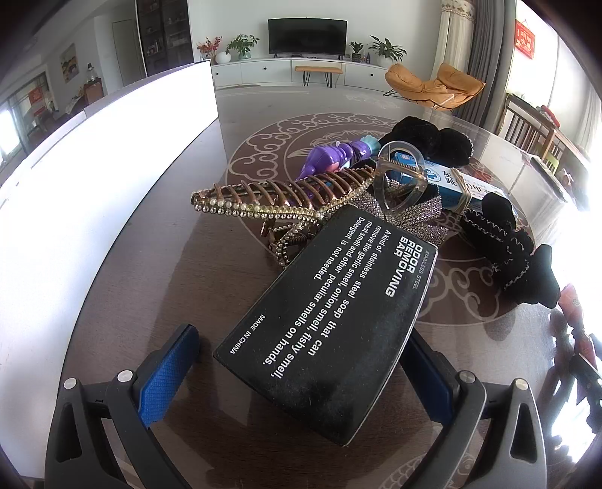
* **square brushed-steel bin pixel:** not in the image
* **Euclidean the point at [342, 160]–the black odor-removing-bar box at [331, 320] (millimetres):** 94
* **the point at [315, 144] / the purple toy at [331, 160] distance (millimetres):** 131
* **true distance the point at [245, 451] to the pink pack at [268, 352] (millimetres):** pink pack not visible
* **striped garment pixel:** not found
